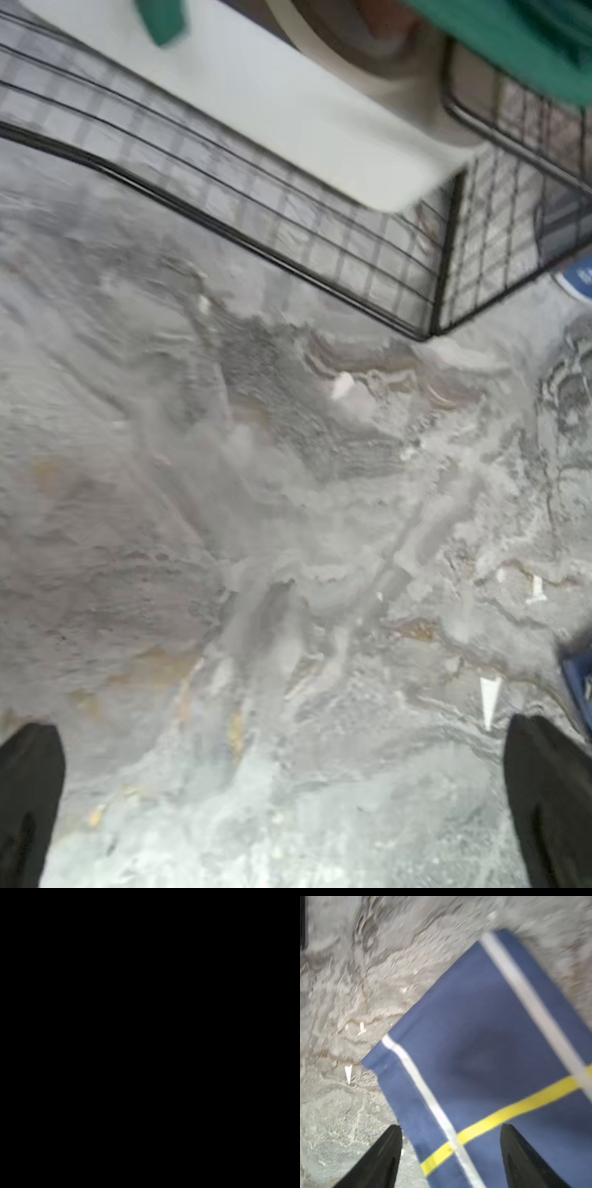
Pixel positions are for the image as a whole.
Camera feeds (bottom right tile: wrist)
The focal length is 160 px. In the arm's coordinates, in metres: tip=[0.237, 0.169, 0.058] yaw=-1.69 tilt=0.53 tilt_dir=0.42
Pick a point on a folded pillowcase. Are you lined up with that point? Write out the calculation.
Folded pillowcase: at (506, 1047)
Spot straight below the gripper: (472, 1102)
Offset right in the image: about 0.028 m
Offset up in the image: about 0.045 m
Image right, in the arm's axes = (cos(yaw), sin(yaw)) = (cos(-1.69), sin(-1.69)) = (-0.119, -0.993)
Image up, in the arm's axes = (-sin(yaw), cos(yaw)) = (0.993, -0.119)
Move = offset right * image right + offset up * image up = 0.028 * (-0.119, -0.993) + 0.045 * (0.993, -0.119) = (0.041, -0.033) m
Goal = tip + move = (0.237, 0.169) + (0.041, -0.033) = (0.278, 0.136) m
Length of the move = sqrt(0.041^2 + (-0.033)^2) = 0.053 m
Lined up (within 0.02 m)? 0.053 >= 0.02, so no
